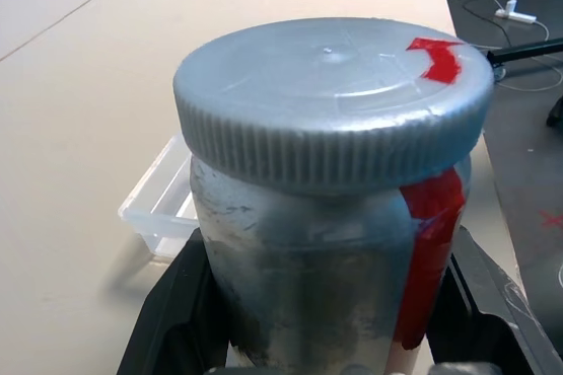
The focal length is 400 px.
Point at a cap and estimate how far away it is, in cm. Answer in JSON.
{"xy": [335, 105], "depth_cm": 6.4}
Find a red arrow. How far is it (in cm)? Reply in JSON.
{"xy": [445, 68], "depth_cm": 7.4}
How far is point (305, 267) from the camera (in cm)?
7.5
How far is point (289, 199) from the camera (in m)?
0.069
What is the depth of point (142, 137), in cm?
38.3
